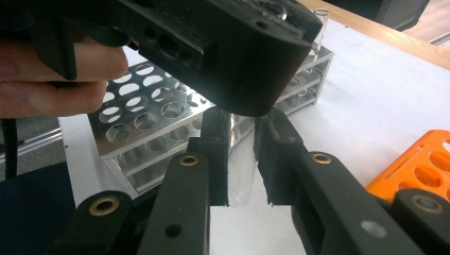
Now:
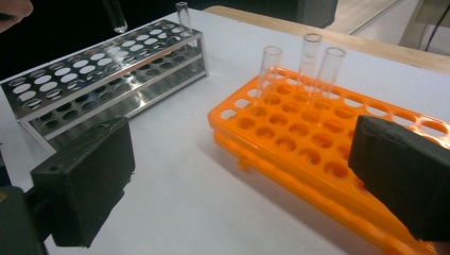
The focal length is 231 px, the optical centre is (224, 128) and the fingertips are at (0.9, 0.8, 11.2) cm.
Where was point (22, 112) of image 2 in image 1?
[107, 143]
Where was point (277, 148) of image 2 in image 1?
out of view
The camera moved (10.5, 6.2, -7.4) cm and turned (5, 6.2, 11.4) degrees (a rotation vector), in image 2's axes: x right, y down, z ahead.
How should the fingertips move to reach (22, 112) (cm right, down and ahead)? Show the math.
Same point in image 1: (107, 143)
Lens distortion: small
With the camera's turn undone = (107, 143) rotated by (-5, -6.2, -11.4) degrees = (80, 192)
Shift in y = 192 − 112 = 80 px
Pixels from centre = 192 − 128 = 64 px
Depth = (focal length × move down − pixels from centre × move ahead) ÷ shift = (231 × 6.2 − 64 × (-7.4)) ÷ 80 = (1432.2 − (-473.6)) ÷ 80 = 1905.8 ÷ 80 = 23.8 cm
Right of the camera ≈ -21.0 cm
Down from the camera ≈ -1.7 cm
From the fingertips = (right, down, depth) − fingertips = (-21.0, -1.7, 23.8) − (0.9, 0.8, 11.2) = (-21.9, -2.5, 12.6) cm
Would closing now pinch that exact spot? no
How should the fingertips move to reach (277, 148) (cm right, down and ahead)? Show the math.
Same point in image 1: out of view, so can't triangulate
Estimated depth ≈ 19.9 cm
Right of the camera = (x − centre x) × depth ÷ focal length = (277 − 224) × 19.9 ÷ 231 = 4.6 cm
Down from the camera = (y − centre y) × depth ÷ focal length = (148 − 128) × 19.9 ÷ 231 = 1.7 cm
From the fingertips = (right, down, depth) − fingertips = (4.6, 1.7, 19.9) − (0.9, 0.8, 11.2) = (3.7, 0.9, 8.7) cm
Would closing now pinch that exact spot? no
